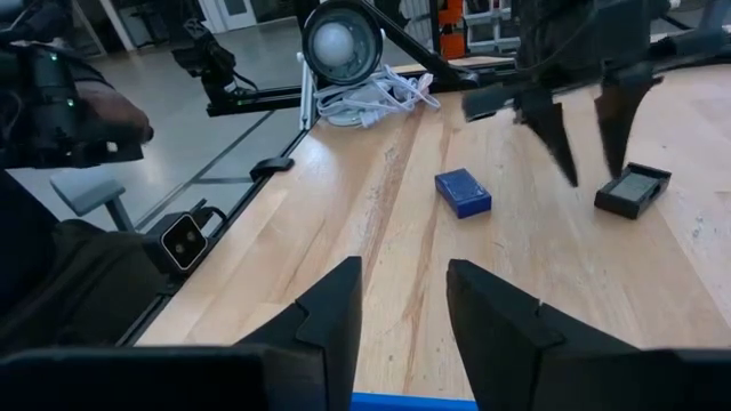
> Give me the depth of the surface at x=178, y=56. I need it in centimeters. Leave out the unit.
69.8
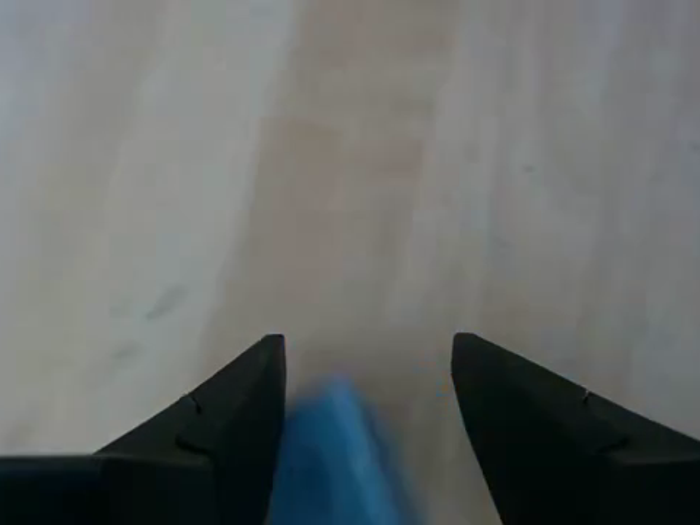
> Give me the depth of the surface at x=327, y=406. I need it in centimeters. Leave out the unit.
11.8
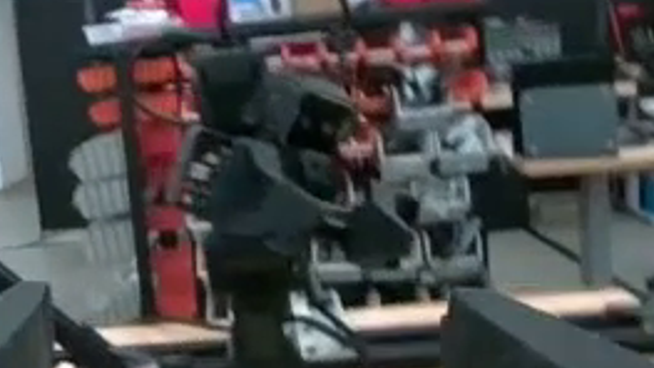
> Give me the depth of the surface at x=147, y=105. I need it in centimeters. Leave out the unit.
268.1
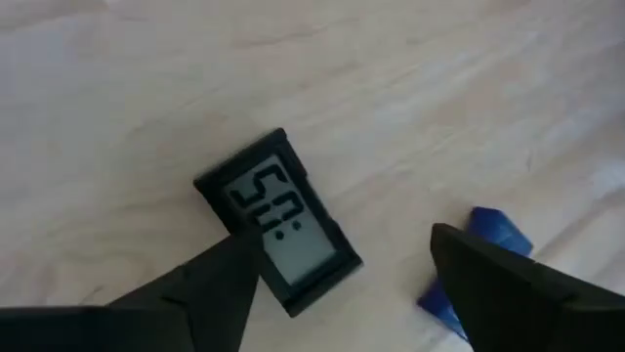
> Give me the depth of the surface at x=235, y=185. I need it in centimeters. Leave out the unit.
10.5
